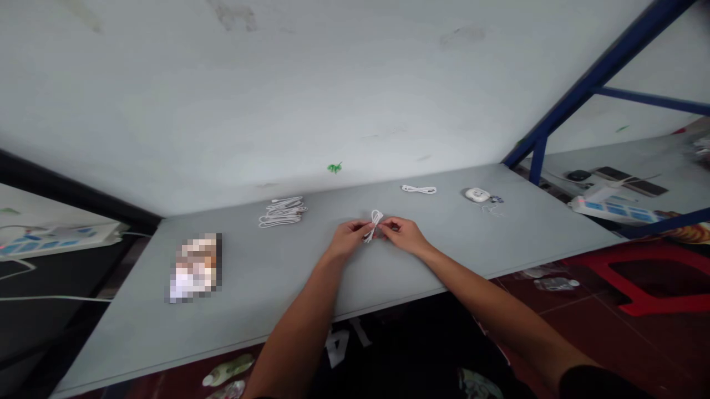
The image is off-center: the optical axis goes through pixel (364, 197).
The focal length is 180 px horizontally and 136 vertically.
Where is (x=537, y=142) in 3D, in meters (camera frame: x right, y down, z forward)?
(0.533, -0.224, 0.547)

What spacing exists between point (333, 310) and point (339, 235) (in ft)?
0.56

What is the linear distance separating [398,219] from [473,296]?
0.22 m

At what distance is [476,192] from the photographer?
1.666ft

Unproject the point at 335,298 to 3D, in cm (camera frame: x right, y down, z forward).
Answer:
(-5.4, 24.3, 32.2)

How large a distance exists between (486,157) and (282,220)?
73.3cm

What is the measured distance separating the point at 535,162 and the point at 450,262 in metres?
0.56

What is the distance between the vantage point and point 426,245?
0.36m

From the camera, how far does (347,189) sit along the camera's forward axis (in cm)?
59.5

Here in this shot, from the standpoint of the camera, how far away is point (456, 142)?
1.989 ft

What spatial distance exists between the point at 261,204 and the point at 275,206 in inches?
1.79

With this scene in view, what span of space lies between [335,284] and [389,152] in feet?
1.69

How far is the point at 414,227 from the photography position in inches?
14.59

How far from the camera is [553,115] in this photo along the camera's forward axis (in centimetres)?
48.2

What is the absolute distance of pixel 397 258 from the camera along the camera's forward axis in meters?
0.43

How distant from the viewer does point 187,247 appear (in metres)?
0.41

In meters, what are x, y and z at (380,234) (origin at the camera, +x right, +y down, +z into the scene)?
(0.036, 0.118, 0.423)

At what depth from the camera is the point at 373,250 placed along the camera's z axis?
0.43m
